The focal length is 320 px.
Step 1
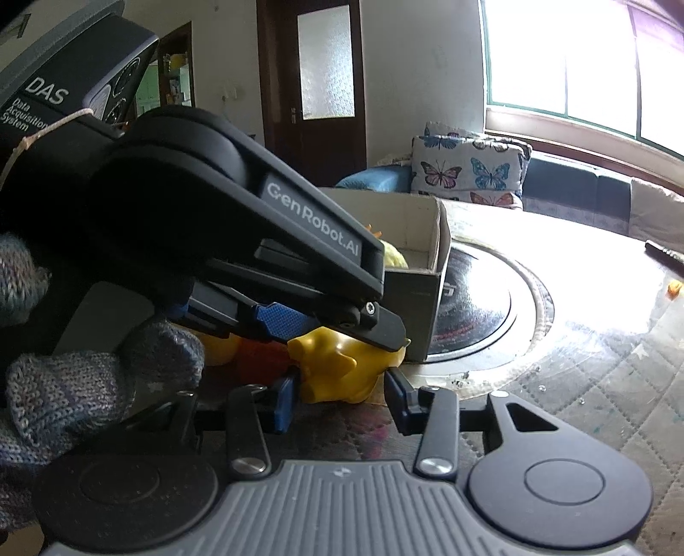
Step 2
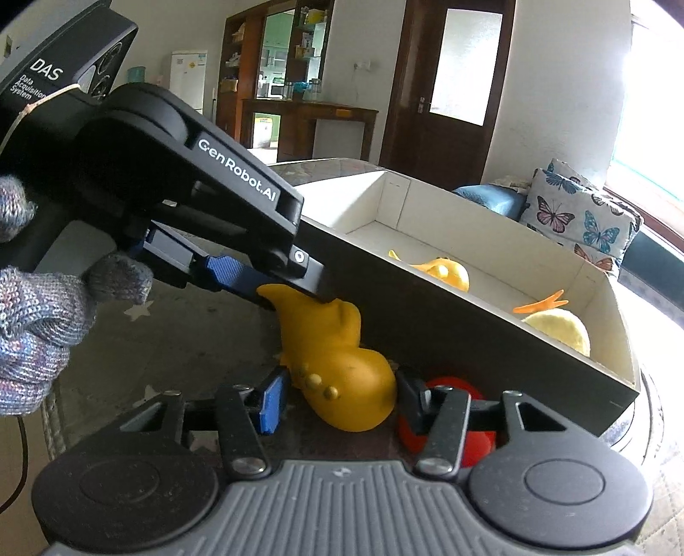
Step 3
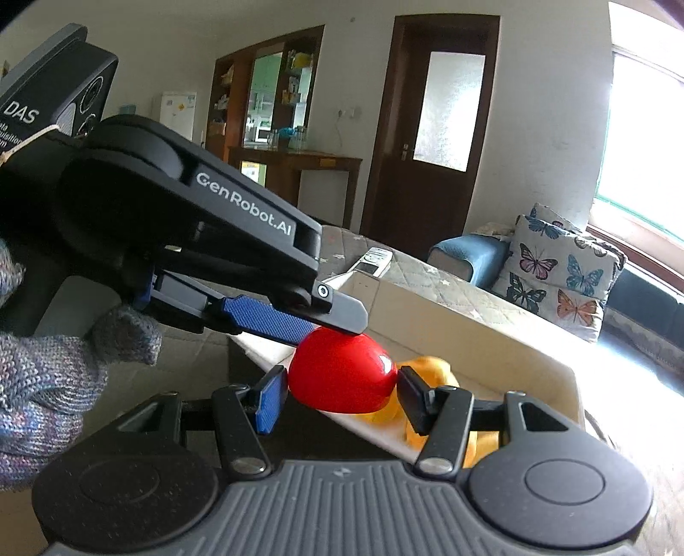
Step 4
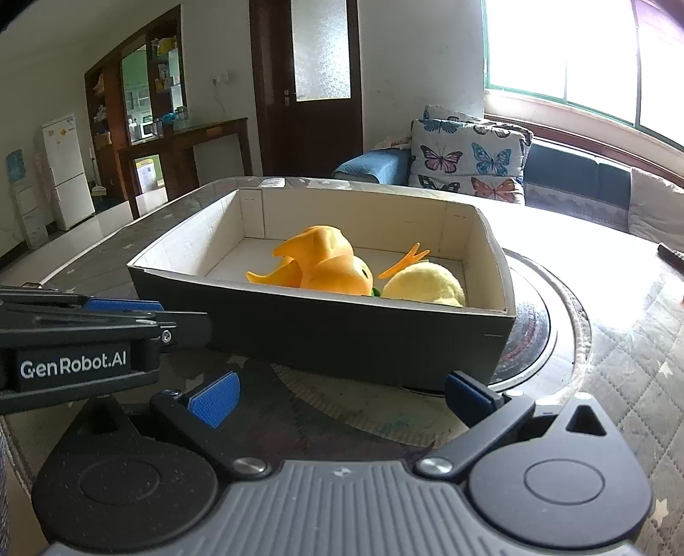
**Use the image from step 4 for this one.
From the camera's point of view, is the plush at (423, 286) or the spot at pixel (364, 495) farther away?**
the plush at (423, 286)

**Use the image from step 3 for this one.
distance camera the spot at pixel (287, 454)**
around 8.7 in

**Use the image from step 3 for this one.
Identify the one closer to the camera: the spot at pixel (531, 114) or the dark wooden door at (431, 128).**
the spot at pixel (531, 114)

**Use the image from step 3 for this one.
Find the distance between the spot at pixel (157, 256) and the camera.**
around 3.9 in

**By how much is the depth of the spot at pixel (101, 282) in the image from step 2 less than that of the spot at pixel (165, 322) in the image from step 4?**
0.8 in

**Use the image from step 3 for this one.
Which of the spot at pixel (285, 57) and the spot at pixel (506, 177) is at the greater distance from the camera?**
the spot at pixel (285, 57)

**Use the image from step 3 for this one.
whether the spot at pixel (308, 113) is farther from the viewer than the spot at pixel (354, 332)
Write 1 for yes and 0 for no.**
1

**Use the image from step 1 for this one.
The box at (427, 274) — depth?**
around 7.1 in

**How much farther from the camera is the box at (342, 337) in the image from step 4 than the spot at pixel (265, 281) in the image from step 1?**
3.5 in

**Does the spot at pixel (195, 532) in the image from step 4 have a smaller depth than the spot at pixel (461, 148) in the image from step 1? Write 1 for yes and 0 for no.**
1

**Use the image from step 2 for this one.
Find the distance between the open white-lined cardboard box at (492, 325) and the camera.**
around 6.0 in

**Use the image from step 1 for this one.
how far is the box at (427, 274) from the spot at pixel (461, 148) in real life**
around 61.1 in

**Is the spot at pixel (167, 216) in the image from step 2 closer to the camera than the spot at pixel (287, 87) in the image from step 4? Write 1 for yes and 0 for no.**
1

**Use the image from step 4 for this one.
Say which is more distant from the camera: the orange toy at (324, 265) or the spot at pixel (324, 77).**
the spot at pixel (324, 77)

